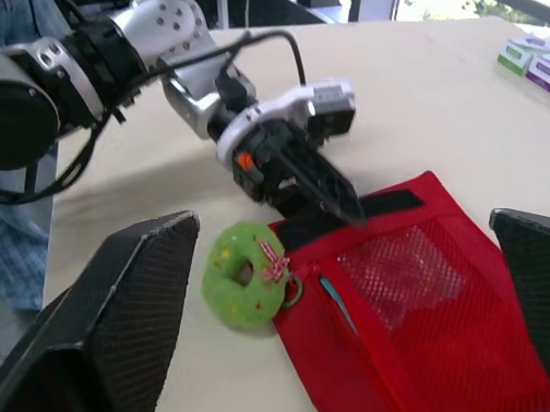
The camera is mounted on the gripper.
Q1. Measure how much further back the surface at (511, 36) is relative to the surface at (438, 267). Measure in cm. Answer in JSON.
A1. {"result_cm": 39.6}

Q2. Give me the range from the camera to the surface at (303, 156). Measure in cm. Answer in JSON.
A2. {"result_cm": 29.7}

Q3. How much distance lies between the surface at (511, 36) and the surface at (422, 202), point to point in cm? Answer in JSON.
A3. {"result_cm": 53.0}

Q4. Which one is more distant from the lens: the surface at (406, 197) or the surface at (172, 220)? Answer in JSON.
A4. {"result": "surface at (406, 197)"}

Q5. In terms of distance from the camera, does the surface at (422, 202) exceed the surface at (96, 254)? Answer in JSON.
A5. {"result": true}

